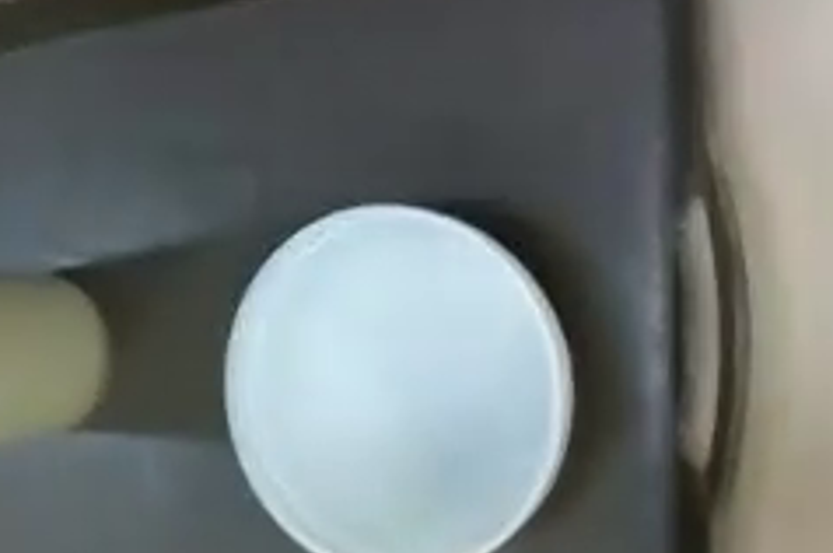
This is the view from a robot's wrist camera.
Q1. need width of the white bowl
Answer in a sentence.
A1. Edge to edge, the white bowl spans 116 millimeters.

